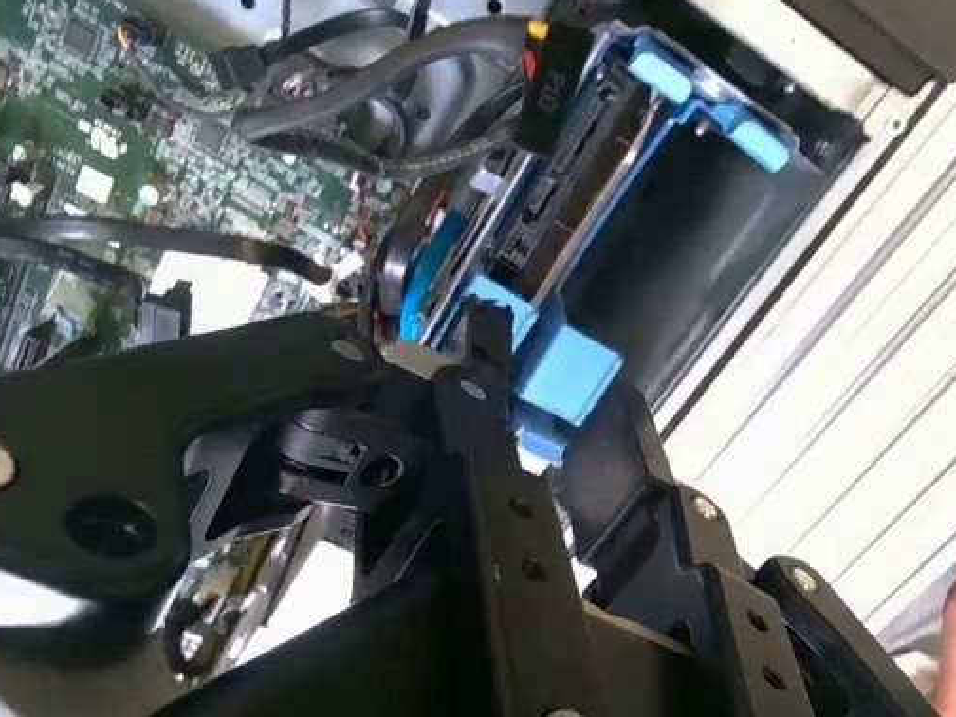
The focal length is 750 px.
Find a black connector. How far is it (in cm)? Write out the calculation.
Location: (241, 69)
Endpoints: (211, 68), (266, 68)
Span in the image = 266 − 211 = 55 px
Physical span ≈ 2.0 cm
Depth = focal length × physical span / span in the image = 750 × 2.0 / 55 = 27.3 cm
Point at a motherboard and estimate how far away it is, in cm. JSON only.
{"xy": [35, 122], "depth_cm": 31.3}
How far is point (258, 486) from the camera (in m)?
0.098
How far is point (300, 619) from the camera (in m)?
0.252
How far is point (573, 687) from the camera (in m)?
0.069
